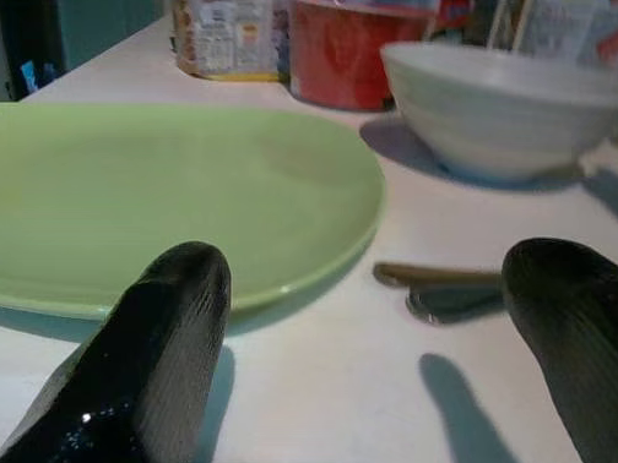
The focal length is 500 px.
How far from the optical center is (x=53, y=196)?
0.745 ft

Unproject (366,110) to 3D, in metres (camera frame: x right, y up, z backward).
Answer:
(0.048, 0.102, -0.421)

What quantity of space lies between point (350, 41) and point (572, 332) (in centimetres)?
35.3

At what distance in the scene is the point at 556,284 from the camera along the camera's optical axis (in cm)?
8.2

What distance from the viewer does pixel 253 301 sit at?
0.15m

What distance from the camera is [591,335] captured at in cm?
7.1

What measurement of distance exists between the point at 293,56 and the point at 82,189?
25.1cm

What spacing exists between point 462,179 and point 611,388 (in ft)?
0.82

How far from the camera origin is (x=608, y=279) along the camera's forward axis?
76 mm

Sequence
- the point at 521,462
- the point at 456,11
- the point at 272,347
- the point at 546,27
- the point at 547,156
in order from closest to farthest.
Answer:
the point at 521,462, the point at 272,347, the point at 547,156, the point at 546,27, the point at 456,11

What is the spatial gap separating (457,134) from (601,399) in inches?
8.67

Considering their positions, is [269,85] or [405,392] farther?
[269,85]

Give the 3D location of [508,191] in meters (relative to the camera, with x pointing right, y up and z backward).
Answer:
(0.120, 0.024, -0.294)

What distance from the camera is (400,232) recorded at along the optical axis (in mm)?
234

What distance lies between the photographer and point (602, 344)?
6.9 cm

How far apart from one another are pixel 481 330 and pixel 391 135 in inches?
9.06

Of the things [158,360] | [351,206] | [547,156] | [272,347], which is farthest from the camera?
[547,156]

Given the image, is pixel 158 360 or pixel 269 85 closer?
pixel 158 360

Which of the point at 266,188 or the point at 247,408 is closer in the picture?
the point at 247,408

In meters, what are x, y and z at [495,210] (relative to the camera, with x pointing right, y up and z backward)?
(0.103, 0.012, -0.269)

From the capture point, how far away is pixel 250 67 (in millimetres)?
483

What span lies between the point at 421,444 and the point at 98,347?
90mm

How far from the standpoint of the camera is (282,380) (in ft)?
0.47
